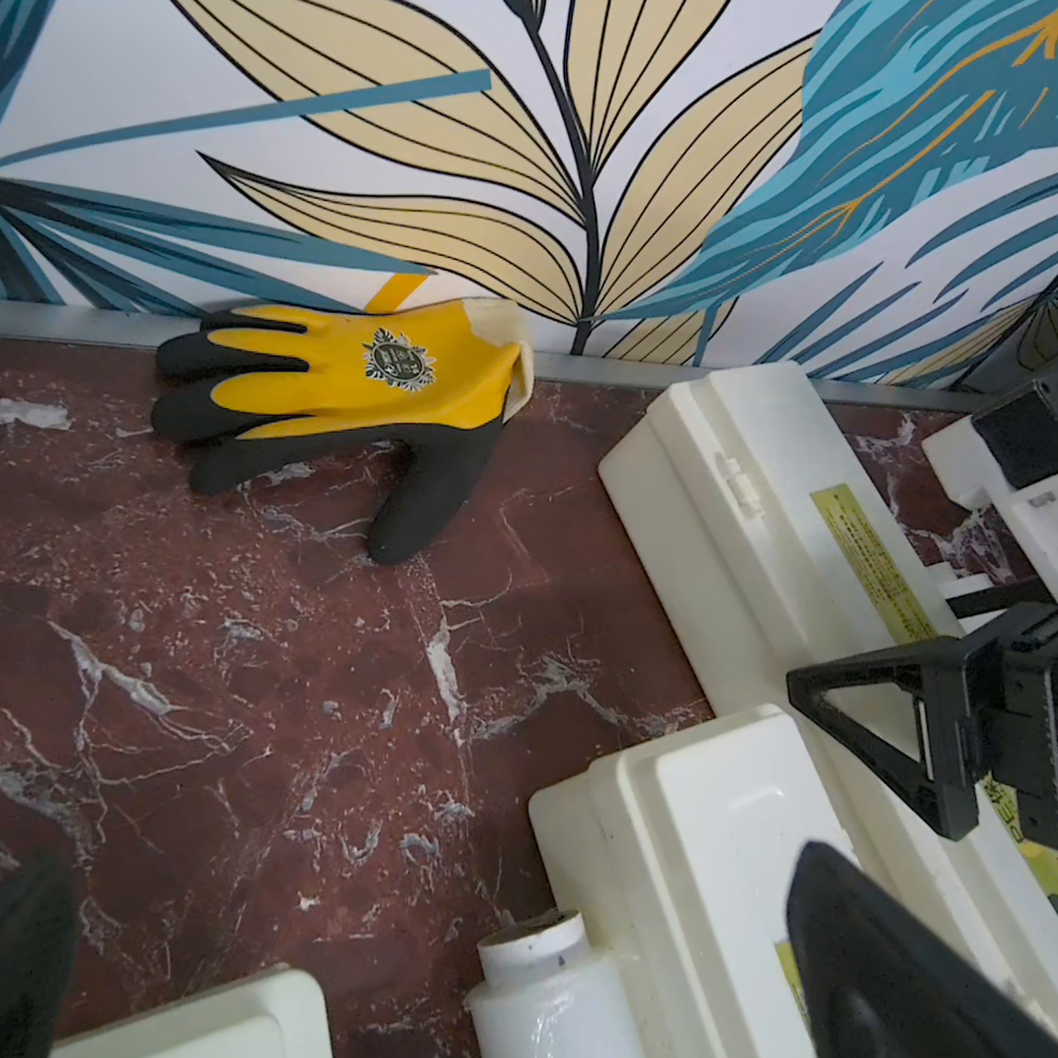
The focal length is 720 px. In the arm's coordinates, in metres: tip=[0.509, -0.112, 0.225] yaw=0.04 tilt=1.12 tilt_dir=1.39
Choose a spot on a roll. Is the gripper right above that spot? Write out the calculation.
Roll: at (563, 1032)
Going straight down, the gripper lands at: (192, 955)
Offset right in the picture ≈ 0.112 m
Offset up in the picture ≈ -0.021 m
Picture right, in the arm's axes = (cos(yaw), sin(yaw)) = (cos(0.04), sin(0.04)) = (0.999, 0.040)
Picture up, in the arm's axes = (-sin(yaw), cos(yaw)) = (-0.040, 0.999)
Move = offset right × picture right + offset up × picture up = 0.112 × (0.999, 0.040) + (-0.021) × (-0.040, 0.999) = (0.113, -0.016) m
Target = tip + move = (0.509, -0.112) + (0.113, -0.016) = (0.622, -0.128) m
Length of the move = √(0.113² + (-0.016)²) = 0.114 m
Lined up (within 0.02 m)? 0.114 ≥ 0.02, so no
